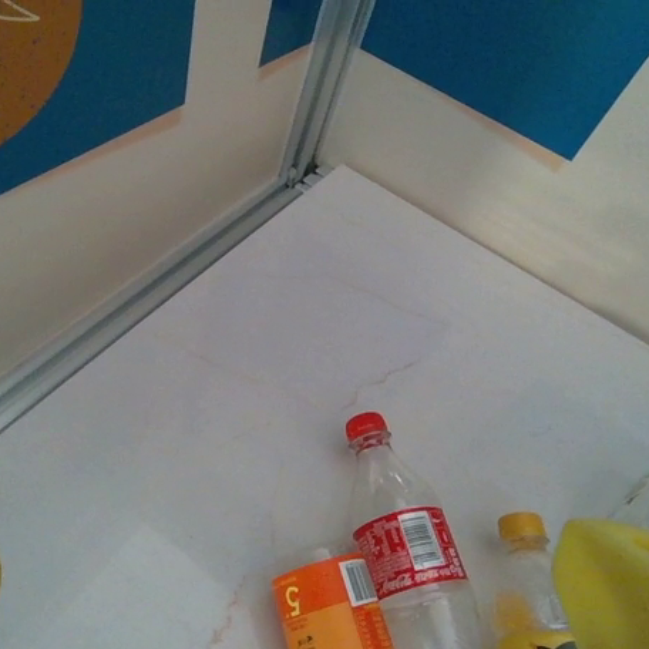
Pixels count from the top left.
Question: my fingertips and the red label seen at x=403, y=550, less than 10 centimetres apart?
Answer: no

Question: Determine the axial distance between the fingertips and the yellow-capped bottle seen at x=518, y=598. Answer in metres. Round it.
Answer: Around 0.18 metres forward.

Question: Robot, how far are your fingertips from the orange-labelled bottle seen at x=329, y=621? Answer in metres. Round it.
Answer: 0.24 metres.

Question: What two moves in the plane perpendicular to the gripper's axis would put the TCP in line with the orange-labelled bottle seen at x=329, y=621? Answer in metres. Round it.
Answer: The gripper should go 0.03 metres right and 0.19 metres down.

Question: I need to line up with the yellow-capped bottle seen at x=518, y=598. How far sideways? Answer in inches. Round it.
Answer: Estimate: 6 inches right.

